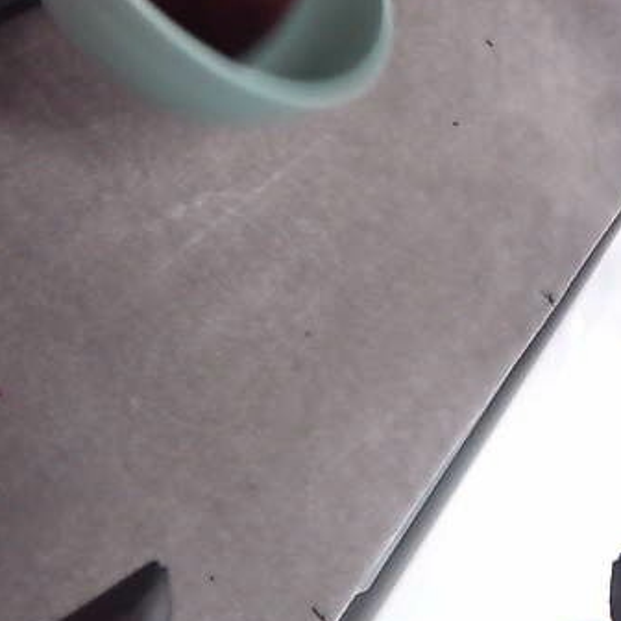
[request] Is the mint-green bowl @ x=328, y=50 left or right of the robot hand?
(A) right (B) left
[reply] (B) left
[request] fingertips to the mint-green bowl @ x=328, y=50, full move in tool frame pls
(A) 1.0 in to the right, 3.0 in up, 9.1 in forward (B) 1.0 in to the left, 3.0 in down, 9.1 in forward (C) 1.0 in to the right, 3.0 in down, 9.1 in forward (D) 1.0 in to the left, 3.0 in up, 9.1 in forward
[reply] (D) 1.0 in to the left, 3.0 in up, 9.1 in forward
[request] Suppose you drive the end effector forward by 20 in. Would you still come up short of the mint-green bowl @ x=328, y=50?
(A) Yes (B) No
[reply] (B) No
